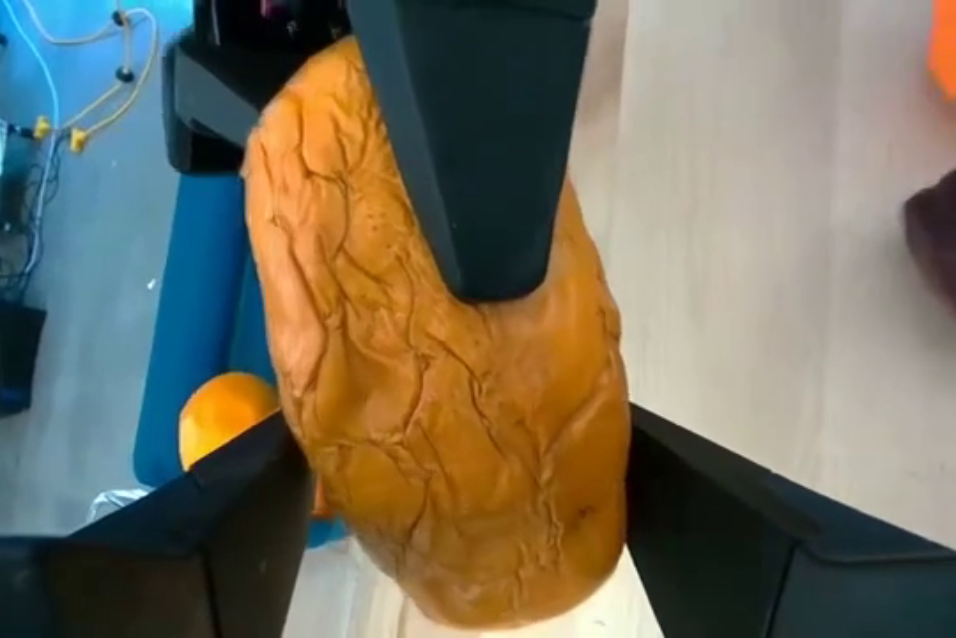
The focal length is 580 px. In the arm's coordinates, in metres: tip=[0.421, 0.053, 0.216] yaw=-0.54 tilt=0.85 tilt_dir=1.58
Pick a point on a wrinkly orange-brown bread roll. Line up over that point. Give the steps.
Wrinkly orange-brown bread roll: at (436, 383)
Spot straight below the gripper: (451, 424)
Offset right in the picture ≈ 0.015 m, ignoring height (the point only appears left of the landing spot because of the viewpoint)
Offset up in the picture ≈ -0.002 m
Picture right, in the arm's axes = (cos(yaw), sin(yaw)) = (cos(-0.54), sin(-0.54)) = (0.858, -0.514)
Picture up, in the arm's axes = (-sin(yaw), cos(yaw)) = (0.514, 0.858)
Move = offset right × picture right + offset up × picture up = 0.015 × (0.858, -0.514) + (-0.002) × (0.514, 0.858) = (0.012, -0.009) m
New position = tip + move = (0.421, 0.053) + (0.012, -0.009) = (0.433, 0.044) m
Distance to move = √(0.012² + (-0.009)²) = 0.015 m
Already lined up (within 0.02 m)? 0.015 < 0.02, so yes
